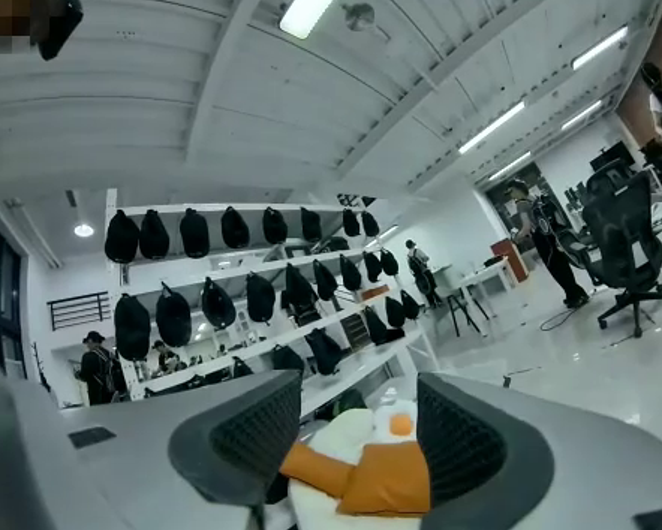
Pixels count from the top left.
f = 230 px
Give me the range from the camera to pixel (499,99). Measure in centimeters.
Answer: It's about 243.3 cm away.
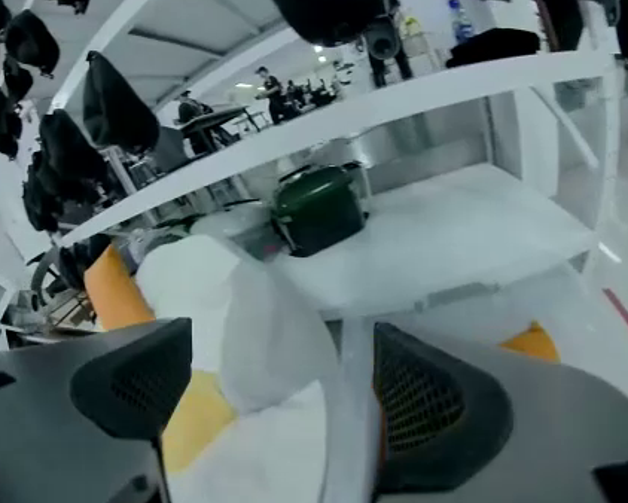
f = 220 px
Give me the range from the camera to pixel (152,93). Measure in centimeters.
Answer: It's about 68.5 cm away.
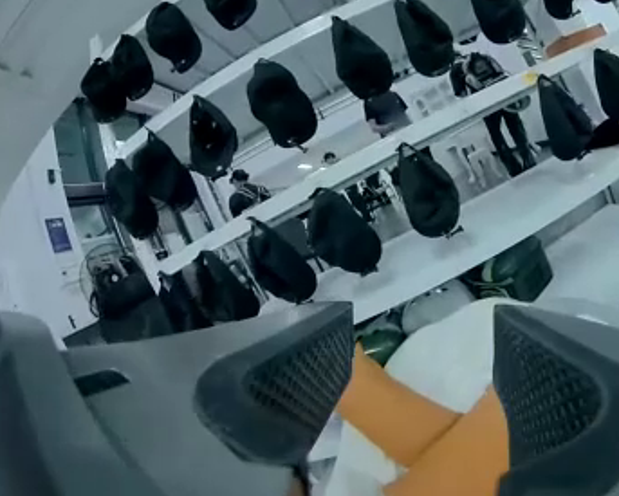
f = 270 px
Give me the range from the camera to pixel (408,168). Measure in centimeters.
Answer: It's about 63.3 cm away.
